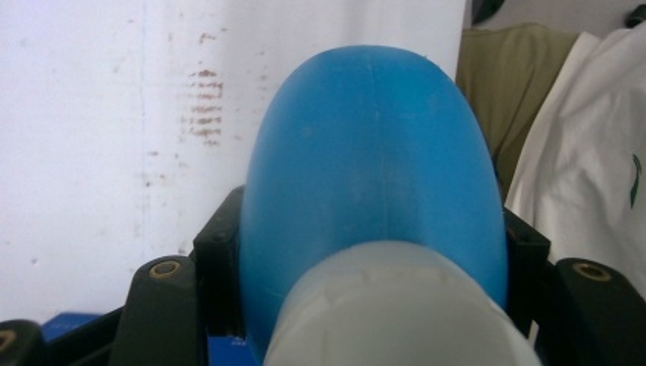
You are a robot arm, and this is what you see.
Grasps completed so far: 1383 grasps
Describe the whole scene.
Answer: A black gripper holds a blue bottle with a whitish cap, seen close up from the cap end. Behind it is a white surface with some brown marks. Khaki and white fabric can be seen on the right.
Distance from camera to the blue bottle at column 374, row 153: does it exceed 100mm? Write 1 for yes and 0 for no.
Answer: 0
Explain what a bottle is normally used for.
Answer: A bottle is normally used for storing and pouring liquids.
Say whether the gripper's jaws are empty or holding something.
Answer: The gripper's jaws are holding something.
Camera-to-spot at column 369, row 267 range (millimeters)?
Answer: roughly 59mm
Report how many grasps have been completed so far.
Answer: So far, 1383 grasps have been completed.
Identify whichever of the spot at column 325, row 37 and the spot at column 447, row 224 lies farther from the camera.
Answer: the spot at column 325, row 37
